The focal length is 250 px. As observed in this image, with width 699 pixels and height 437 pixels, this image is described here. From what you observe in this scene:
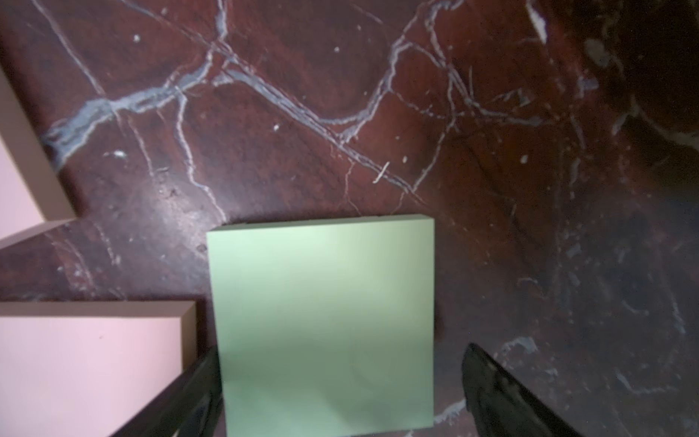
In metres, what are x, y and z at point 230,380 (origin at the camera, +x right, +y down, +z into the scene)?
(-0.042, 0.054, 0.089)

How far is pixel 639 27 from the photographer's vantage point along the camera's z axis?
10.1 centimetres

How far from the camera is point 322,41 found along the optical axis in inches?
3.44

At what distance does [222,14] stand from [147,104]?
0.04 meters

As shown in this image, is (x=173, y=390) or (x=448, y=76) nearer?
(x=173, y=390)

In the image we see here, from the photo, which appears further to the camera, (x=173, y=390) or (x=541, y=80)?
(x=541, y=80)

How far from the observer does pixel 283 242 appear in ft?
0.28

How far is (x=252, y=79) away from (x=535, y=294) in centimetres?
14.0

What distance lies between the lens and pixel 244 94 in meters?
0.09

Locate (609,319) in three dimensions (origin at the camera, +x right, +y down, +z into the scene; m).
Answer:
(0.118, 0.042, 0.118)

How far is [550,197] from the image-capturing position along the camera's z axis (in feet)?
0.35

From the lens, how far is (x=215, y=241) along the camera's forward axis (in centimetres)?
8.1

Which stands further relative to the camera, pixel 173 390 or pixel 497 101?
pixel 497 101

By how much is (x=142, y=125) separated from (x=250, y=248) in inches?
2.14

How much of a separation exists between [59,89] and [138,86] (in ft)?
0.08

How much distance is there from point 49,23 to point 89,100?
2.4 cm

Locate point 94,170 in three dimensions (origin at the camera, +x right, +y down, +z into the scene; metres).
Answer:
(-0.088, -0.015, 0.084)

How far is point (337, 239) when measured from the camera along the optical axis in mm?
87

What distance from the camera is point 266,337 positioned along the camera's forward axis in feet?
0.29

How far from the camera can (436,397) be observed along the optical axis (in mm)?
113

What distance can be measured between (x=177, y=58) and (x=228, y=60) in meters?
0.02
